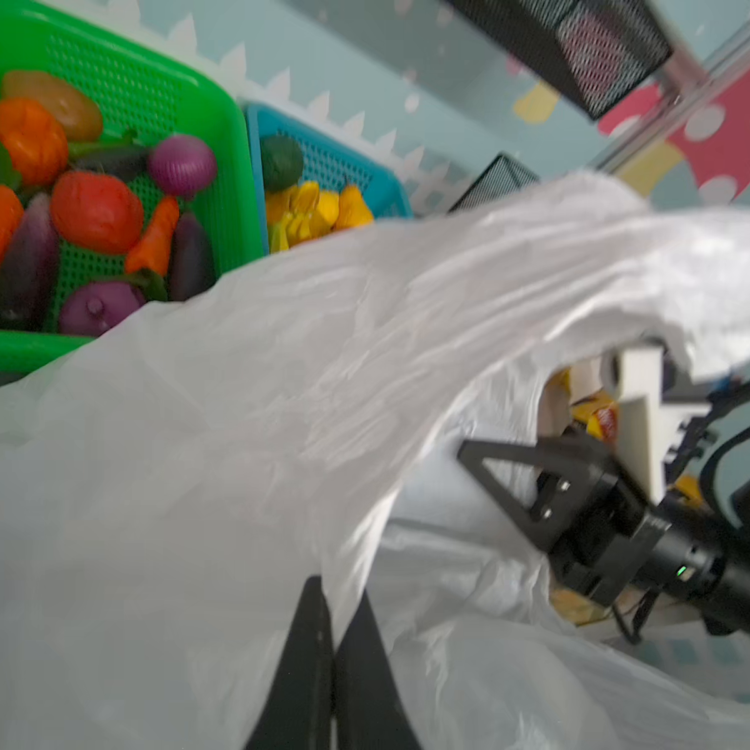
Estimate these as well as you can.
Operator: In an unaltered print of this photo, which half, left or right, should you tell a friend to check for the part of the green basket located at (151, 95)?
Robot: Left.
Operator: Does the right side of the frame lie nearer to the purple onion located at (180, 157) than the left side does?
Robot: No.
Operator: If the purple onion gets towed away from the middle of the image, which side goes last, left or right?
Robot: Right.
